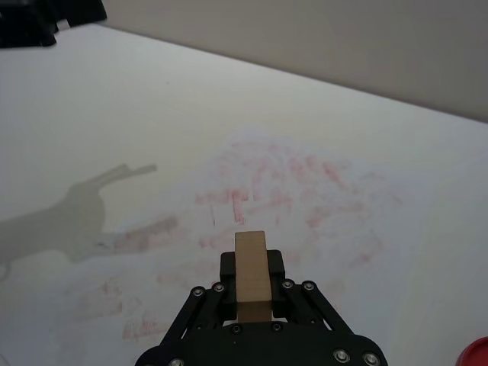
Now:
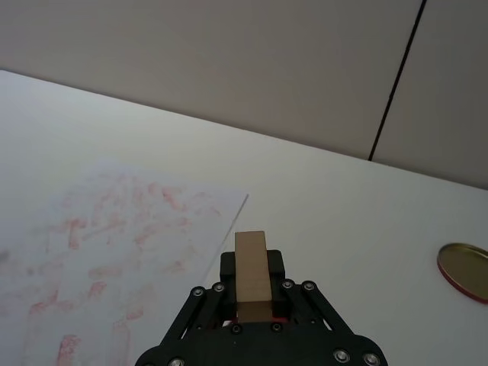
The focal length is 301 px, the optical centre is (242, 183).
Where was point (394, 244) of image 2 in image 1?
out of view
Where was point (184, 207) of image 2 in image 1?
[353, 187]
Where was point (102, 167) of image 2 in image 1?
[249, 134]
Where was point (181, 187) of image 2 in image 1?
[344, 164]
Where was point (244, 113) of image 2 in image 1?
[406, 81]
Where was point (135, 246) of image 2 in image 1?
[308, 229]
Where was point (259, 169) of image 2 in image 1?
[436, 149]
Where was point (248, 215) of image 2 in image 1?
[439, 206]
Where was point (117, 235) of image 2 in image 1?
[285, 213]
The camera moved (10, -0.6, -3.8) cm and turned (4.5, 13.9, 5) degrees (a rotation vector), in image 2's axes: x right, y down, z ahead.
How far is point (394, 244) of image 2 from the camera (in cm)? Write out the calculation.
Same point in image 1: out of view, so can't triangulate
Depth by eye: about 30.6 cm
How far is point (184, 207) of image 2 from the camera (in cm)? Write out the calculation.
Same point in image 1: (353, 187)
Lens distortion: small
With the camera's turn undone = (353, 187) rotated by (-4.5, -13.9, -5) degrees = (277, 204)
Parallax in x = 277 - 184 = 93 px
Pixels from centre = 277 - 242 = 35 px
Depth = (focal length * move right - pixels from centre * move ahead) / parallax = (301 * 10 - 35 * (-3.8)) / 93 = (3010 - (-133)) / 93 = 3143 / 93 = 33.8 cm
